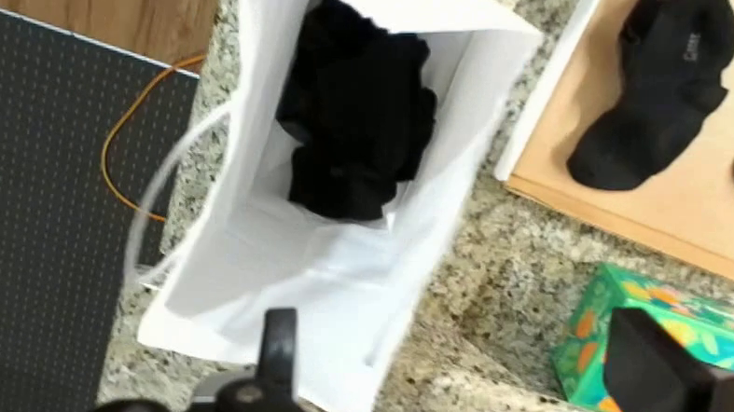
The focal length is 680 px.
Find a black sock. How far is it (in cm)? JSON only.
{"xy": [678, 39], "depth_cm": 58.2}
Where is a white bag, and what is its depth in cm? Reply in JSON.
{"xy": [264, 255], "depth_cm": 53.3}
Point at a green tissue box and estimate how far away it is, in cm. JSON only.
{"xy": [732, 337], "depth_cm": 61.9}
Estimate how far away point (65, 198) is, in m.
1.600
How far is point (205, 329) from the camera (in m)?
0.408
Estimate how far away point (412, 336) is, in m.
0.701
